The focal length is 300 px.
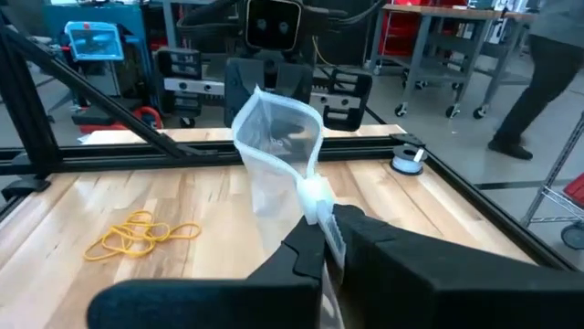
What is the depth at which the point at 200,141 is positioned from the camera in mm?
615

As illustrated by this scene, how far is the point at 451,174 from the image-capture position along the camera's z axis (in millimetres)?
557

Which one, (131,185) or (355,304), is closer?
(355,304)

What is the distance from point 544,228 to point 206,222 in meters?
1.820

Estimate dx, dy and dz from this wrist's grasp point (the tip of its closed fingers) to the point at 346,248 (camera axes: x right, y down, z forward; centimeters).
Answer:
(0.4, 0.3, -3.0)

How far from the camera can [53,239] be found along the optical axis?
387 mm

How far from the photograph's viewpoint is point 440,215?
0.475 meters

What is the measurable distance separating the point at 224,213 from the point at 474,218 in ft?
1.305

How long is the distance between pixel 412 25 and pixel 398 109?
1.523 m

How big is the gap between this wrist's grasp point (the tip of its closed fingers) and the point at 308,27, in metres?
0.201

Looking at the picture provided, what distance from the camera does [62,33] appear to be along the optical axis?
1.981 meters

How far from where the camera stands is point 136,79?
7.450 feet

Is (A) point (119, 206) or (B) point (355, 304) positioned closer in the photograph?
(B) point (355, 304)

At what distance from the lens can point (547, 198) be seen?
4.275 ft

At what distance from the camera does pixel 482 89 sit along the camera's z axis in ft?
10.489

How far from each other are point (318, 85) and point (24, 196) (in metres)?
0.503

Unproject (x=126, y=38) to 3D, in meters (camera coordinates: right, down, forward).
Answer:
(-1.188, -0.903, 2.083)

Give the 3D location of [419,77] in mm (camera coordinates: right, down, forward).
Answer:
(1315, -926, 3071)

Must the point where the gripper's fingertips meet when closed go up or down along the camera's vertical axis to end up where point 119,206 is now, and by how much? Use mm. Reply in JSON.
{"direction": "down", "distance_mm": 44}

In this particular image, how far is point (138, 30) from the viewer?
207.9 centimetres

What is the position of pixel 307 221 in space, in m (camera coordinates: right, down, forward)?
(0.004, 0.017, 0.088)

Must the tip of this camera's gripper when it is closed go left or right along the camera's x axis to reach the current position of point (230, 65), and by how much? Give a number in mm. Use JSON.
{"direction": "left", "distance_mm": 60}

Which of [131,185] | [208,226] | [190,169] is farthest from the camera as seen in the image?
[190,169]

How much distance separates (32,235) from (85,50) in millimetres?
2144

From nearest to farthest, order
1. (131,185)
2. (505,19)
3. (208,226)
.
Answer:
(208,226)
(131,185)
(505,19)

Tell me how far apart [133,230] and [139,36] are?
2163 millimetres

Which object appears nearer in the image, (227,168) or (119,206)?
(119,206)
